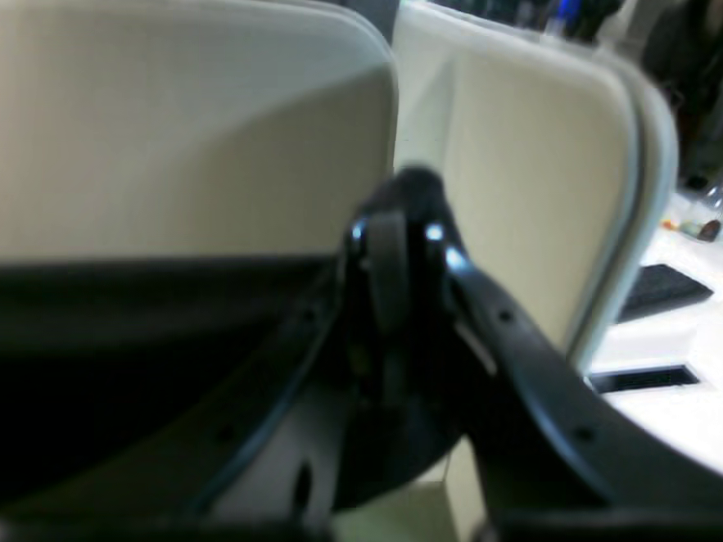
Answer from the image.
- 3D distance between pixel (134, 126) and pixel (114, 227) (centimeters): 11.2
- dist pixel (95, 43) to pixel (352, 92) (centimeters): 22.2
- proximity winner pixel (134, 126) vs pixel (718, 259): pixel (134, 126)
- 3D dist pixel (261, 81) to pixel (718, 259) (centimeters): 127.4
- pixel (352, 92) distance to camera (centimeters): 44.4
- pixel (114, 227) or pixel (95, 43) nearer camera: pixel (95, 43)
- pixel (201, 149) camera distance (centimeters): 46.2
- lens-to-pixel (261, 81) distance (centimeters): 43.5
